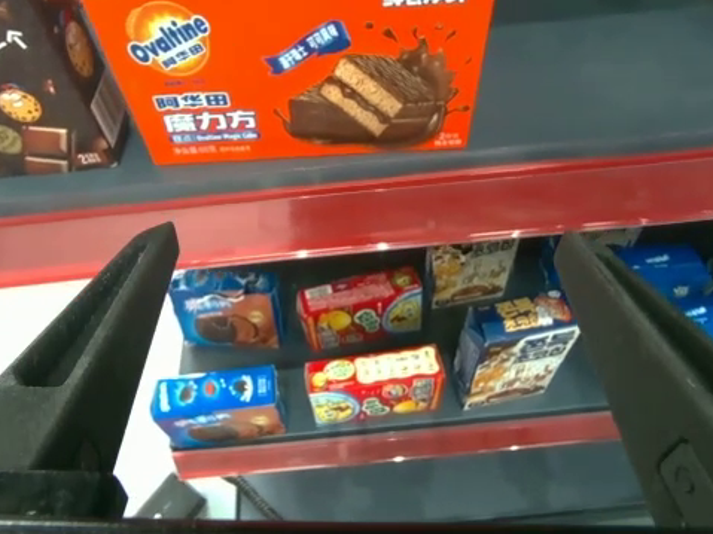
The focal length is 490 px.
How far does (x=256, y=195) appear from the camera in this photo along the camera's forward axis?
241 millimetres

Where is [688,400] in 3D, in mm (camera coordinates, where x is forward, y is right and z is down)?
(82, 54, 22)

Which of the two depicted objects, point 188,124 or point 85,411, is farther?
point 188,124

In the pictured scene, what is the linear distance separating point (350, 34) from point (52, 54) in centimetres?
13.1

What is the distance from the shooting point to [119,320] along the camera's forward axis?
90 mm

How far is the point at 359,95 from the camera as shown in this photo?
0.737ft

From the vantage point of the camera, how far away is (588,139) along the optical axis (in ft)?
0.81

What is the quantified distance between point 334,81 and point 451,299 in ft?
1.46

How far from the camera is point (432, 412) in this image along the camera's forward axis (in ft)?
1.80

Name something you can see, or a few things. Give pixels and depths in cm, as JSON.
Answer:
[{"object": "orange chocolate box", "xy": [298, 73], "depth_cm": 21.5}]

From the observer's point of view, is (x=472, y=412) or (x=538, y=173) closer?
(x=538, y=173)

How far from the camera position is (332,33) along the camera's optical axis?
0.20m

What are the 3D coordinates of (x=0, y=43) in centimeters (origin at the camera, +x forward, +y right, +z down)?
(19.7, -15.2, -9.6)

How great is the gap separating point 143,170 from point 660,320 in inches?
9.34

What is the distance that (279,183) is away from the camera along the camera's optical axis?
0.24 meters

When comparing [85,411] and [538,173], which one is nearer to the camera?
[85,411]

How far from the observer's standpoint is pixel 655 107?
0.26 meters

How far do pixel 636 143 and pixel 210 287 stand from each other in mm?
431
